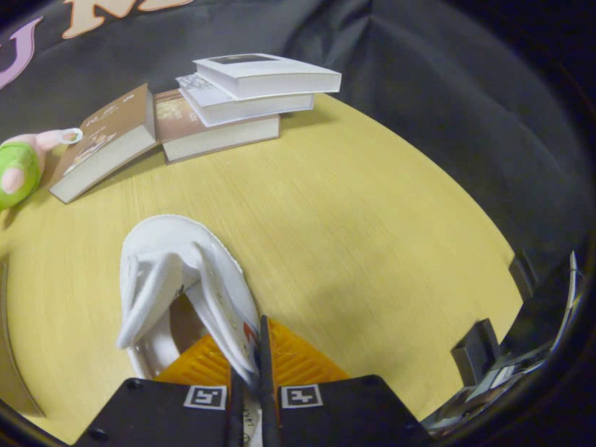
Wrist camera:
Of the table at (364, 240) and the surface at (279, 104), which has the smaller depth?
It looks like the table at (364, 240) is nearer.
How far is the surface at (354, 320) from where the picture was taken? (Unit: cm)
About 18.5 centimetres.
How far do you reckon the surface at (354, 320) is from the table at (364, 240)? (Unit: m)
It comes to 0.095 metres.
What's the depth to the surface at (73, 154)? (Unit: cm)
21.0 centimetres, roughly.
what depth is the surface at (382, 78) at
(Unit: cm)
About 68.9 centimetres.
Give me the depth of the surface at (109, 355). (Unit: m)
It's about 0.120 metres away.
